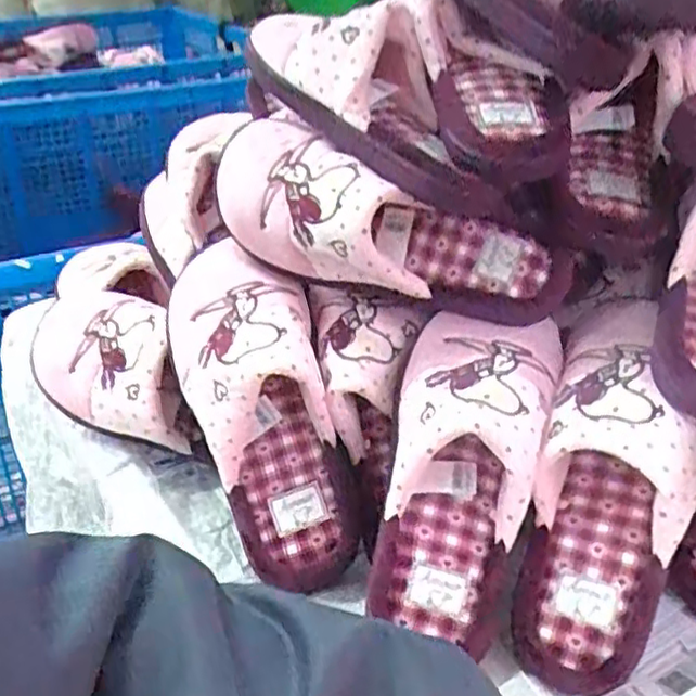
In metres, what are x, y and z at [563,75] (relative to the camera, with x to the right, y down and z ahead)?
(0.129, -0.164, 0.444)

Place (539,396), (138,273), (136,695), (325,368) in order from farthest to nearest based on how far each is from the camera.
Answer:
(138,273) > (325,368) > (539,396) > (136,695)

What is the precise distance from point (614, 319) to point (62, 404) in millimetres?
406

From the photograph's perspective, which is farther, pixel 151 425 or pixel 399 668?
pixel 151 425

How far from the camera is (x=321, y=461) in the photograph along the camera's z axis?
491 mm

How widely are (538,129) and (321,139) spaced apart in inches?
5.49

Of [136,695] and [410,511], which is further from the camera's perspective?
[410,511]

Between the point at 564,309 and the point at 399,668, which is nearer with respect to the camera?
the point at 399,668

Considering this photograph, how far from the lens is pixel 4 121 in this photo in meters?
1.220

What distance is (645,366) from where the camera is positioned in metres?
0.442

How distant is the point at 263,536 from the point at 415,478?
4.40 inches

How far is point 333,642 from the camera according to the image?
255 mm

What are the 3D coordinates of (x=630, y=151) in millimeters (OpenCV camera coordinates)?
(193, -134, 505)

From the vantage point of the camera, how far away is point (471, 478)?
17.77 inches

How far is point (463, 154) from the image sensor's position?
451 millimetres

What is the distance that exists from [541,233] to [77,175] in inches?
47.00

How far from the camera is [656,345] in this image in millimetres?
444

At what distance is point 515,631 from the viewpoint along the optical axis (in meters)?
0.426

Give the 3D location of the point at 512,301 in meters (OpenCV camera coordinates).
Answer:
(0.104, -0.029, 0.466)

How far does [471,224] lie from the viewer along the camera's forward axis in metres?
0.486

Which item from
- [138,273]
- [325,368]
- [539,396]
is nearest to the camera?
[539,396]

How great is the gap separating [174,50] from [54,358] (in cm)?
113.6

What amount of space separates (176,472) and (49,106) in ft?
3.035
